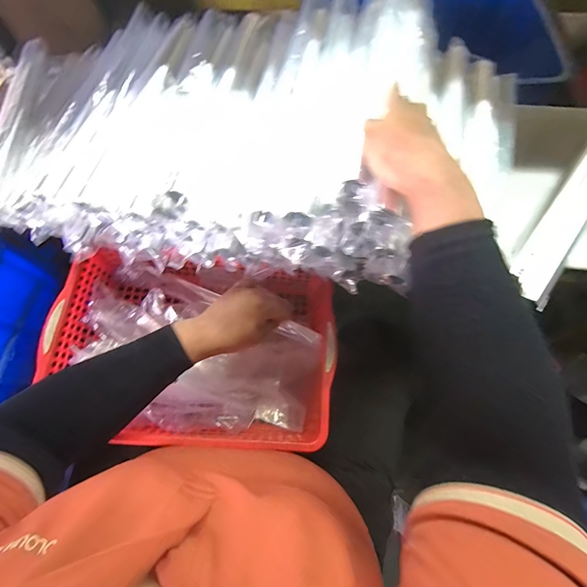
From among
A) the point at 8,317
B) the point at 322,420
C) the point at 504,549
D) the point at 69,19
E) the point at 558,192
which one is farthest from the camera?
the point at 69,19

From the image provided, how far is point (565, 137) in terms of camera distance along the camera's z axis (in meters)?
0.541

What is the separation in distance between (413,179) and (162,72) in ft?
1.336

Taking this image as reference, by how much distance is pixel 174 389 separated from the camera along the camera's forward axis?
1.498 feet

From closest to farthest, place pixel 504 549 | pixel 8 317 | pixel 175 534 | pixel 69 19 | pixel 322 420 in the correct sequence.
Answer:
pixel 504 549 → pixel 175 534 → pixel 322 420 → pixel 8 317 → pixel 69 19

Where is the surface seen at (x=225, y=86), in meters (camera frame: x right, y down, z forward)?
(-0.091, -0.278, 0.435)

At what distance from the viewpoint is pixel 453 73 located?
42.9 cm

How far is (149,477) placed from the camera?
246 mm

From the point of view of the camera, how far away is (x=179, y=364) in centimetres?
39.3

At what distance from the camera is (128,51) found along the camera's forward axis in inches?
18.73

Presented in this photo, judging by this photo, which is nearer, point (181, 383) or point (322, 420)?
point (322, 420)

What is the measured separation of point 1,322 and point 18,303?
0.037 metres

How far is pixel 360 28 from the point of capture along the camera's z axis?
0.378 metres

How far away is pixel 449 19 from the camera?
94.9 cm

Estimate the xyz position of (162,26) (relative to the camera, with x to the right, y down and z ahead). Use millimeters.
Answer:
(-195, -399, 483)

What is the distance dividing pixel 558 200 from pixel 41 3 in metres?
1.397

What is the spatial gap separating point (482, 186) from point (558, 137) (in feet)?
0.842

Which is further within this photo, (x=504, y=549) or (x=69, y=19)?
(x=69, y=19)

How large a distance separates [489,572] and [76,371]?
38.9cm

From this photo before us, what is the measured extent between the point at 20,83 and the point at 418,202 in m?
0.661

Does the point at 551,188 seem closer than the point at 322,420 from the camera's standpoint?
No

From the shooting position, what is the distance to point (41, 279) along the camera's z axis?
0.555 metres

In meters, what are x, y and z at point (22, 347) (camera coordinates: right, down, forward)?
(-0.464, 0.092, 0.552)
